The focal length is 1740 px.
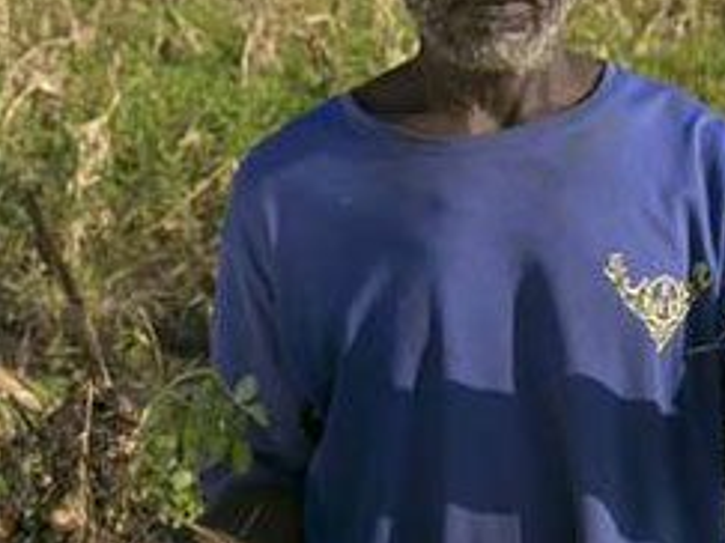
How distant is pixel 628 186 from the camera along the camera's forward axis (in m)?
1.40

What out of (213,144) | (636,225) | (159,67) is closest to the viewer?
(636,225)

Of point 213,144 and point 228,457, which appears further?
point 213,144

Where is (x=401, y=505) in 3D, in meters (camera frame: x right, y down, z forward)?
(0.03, 0.19, 1.44)

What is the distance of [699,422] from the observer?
1458 millimetres

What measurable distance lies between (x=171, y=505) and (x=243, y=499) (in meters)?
1.10

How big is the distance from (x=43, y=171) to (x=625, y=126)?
10.3 feet

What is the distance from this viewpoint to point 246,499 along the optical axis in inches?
59.8

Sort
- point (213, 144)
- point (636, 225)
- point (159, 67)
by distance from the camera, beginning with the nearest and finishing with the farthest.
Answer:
1. point (636, 225)
2. point (213, 144)
3. point (159, 67)

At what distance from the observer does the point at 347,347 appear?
4.74 feet

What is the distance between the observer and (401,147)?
4.70 feet

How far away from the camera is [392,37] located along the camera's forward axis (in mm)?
5590

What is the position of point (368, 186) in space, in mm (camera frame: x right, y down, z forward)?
(6, -69, 1431)

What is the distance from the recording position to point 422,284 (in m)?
1.40

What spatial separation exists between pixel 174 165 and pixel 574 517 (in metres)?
3.22

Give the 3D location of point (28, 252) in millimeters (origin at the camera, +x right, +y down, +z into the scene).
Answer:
(-775, -45, 4200)

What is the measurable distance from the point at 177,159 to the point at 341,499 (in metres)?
3.13

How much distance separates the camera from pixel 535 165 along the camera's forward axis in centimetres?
140

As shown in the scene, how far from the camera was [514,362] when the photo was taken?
1413mm

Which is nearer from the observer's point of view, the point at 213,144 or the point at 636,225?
the point at 636,225

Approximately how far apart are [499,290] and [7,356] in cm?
258

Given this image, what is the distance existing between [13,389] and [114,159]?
2.94m

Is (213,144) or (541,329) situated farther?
(213,144)
